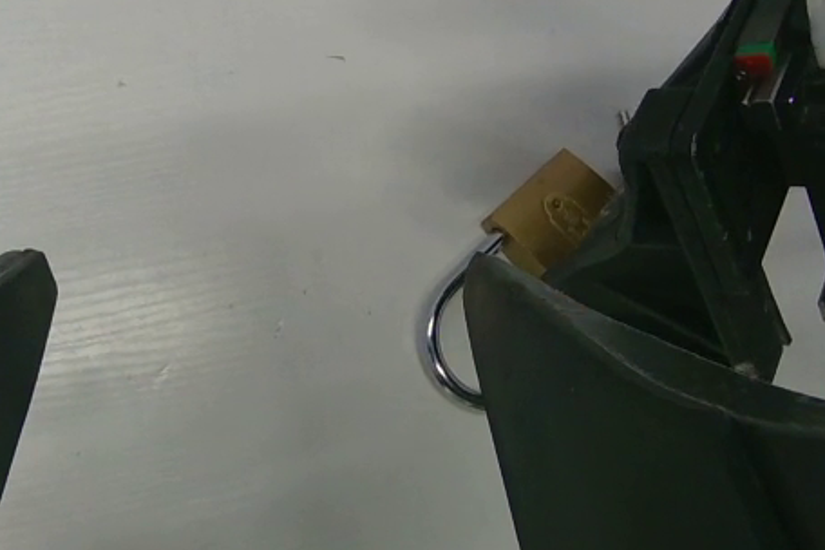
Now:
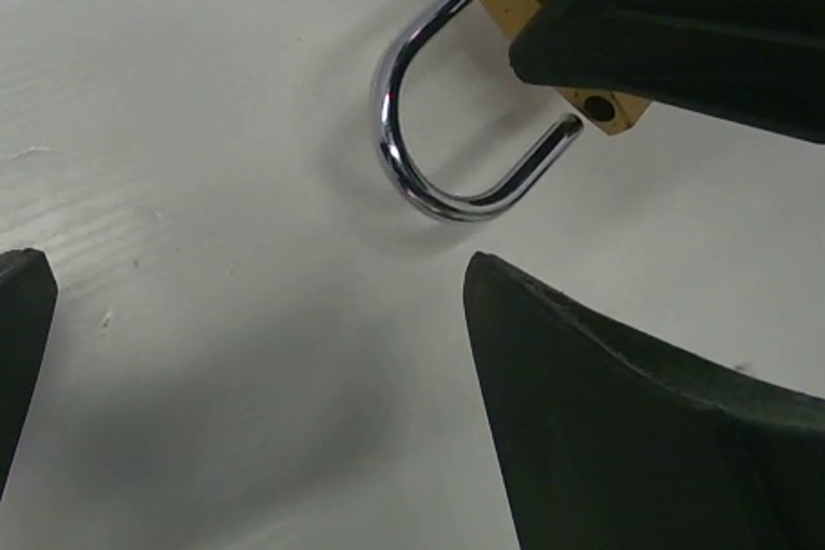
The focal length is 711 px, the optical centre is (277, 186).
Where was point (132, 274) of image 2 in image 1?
[301, 299]
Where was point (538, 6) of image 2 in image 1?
moved
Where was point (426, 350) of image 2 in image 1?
hidden
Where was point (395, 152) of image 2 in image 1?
moved
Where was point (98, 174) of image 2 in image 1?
[289, 227]
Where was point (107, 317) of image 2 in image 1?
[279, 325]
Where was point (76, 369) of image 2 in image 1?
[253, 356]
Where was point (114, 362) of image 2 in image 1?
[279, 357]
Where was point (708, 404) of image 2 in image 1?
on the gripper
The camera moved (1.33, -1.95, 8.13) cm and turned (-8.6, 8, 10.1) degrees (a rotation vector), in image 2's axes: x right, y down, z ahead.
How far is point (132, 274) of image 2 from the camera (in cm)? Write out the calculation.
Match in image 1: (301, 299)
Lens distortion: small
With the camera's turn undone = (301, 299) rotated by (8.6, -8, -10.1) degrees = (212, 195)
Shift in x = 212 - 132 = 80 px
Pixels from centre = 212 - 277 = -65 px
Depth = (focal length * move right - pixels from centre * move ahead) / shift = (711 * 1.33 - (-65) * 8.13) / 80 = (945.63 - (-528.45)) / 80 = 1474.08 / 80 = 18.4 cm
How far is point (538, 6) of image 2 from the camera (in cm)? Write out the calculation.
Match in image 1: it moved, so can't triangulate
Estimated depth ~ 18.2 cm
